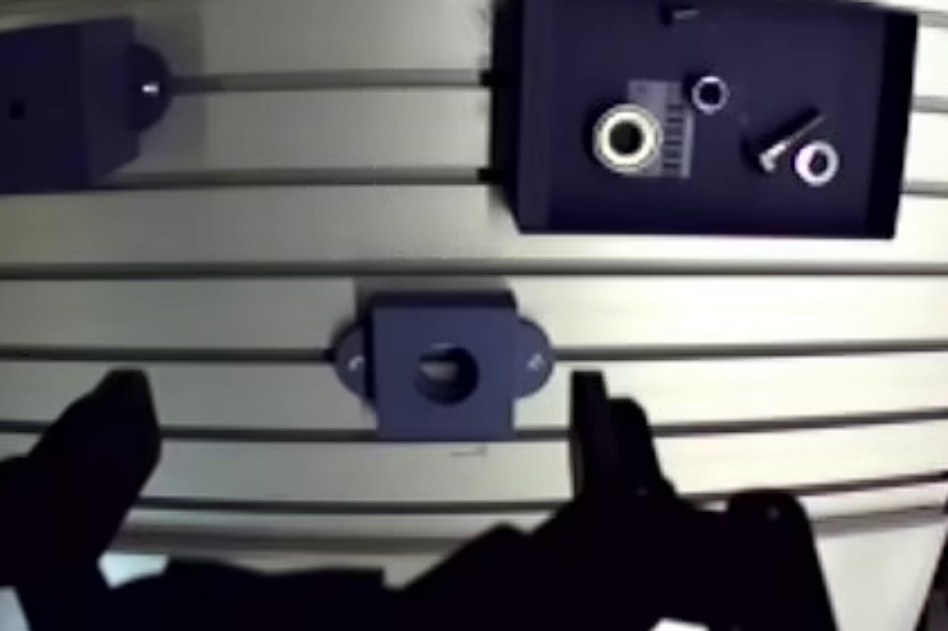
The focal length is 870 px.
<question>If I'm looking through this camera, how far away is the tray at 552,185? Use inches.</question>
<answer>Roughly 17 in.</answer>
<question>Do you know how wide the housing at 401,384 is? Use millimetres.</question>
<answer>Roughly 81 mm.</answer>
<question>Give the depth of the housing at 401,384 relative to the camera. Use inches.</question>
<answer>Roughly 18 in.</answer>
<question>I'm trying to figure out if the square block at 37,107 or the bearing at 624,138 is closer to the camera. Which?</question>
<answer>The square block.</answer>
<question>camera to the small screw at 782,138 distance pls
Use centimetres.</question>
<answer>Roughly 44 cm.</answer>
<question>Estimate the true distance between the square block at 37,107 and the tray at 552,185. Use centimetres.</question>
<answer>Roughly 26 cm.</answer>
